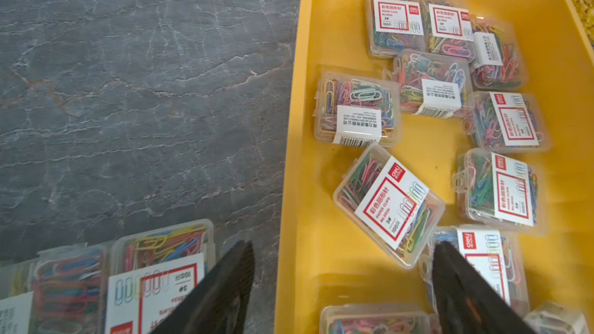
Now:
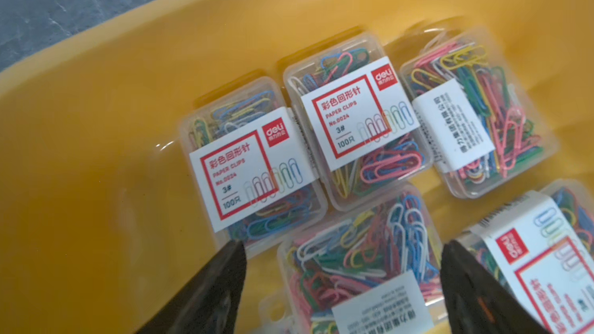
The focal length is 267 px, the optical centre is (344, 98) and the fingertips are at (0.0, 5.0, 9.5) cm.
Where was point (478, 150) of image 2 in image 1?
[495, 62]
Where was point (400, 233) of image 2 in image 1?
[453, 74]
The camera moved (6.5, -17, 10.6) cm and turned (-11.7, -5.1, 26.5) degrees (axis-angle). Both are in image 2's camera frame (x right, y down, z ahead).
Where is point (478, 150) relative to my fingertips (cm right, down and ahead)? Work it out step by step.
Match in image 1: (495, 62)
Lens distortion: small
Corrected for the turn = (495, 62) rotated by (11.7, 5.1, -26.5) degrees = (491, -78)
Parallax in y = -78 - 150 = -228 px
Pixels from centre = -78 - 98 = -176 px
Depth = (focal length × move down - pixels from centre × move ahead) / parallax = (267 × (-17) - (-176) × 10.6) / (-228) = (-4539 - (-1865.6)) / (-228) = -2673.4 / (-228) = 11.7 cm
Right of the camera ≈ 5.9 cm
Down from the camera ≈ 2.1 cm
From the fingertips = (right, down, depth) - fingertips = (5.9, 2.1, 11.7) - (0.0, 5.0, 9.5) = (5.9, -2.9, 2.2) cm
Would closing now pinch that exact spot? no
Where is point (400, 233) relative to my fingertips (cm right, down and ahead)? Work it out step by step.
Match in image 1: (453, 74)
Lens distortion: small
Corrected for the turn = (453, 74) rotated by (11.7, 5.1, -26.5) degrees = (451, -41)
Parallax in y = -41 - 233 = -274 px
Pixels from centre = -41 - 98 = -139 px
Depth = (focal length × move down - pixels from centre × move ahead) / parallax = (267 × (-17) - (-139) × 10.6) / (-274) = (-4539 - (-1473.4)) / (-274) = -3065.6 / (-274) = 11.2 cm
Right of the camera ≈ 2.3 cm
Down from the camera ≈ 5.3 cm
From the fingertips = (right, down, depth) - fingertips = (2.3, 5.3, 11.2) - (0.0, 5.0, 9.5) = (2.3, 0.3, 1.7) cm
Would closing now pinch that exact spot? maybe
